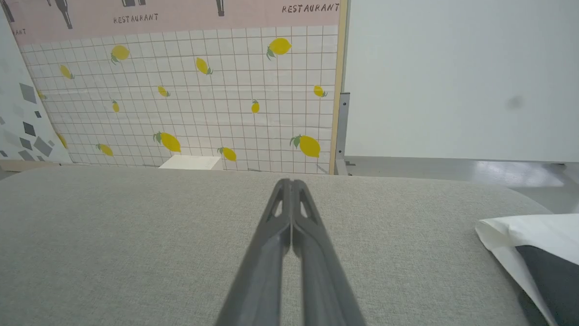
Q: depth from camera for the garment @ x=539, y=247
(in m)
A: 0.236 m
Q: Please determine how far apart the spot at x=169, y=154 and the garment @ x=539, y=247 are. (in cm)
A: 108.1 cm
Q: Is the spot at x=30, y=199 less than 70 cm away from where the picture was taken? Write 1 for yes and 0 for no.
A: 1
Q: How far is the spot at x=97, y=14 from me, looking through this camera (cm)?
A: 75.8 cm
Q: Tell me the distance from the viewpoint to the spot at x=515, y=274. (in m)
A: 0.237 m
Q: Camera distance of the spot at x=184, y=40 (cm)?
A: 77.0 cm
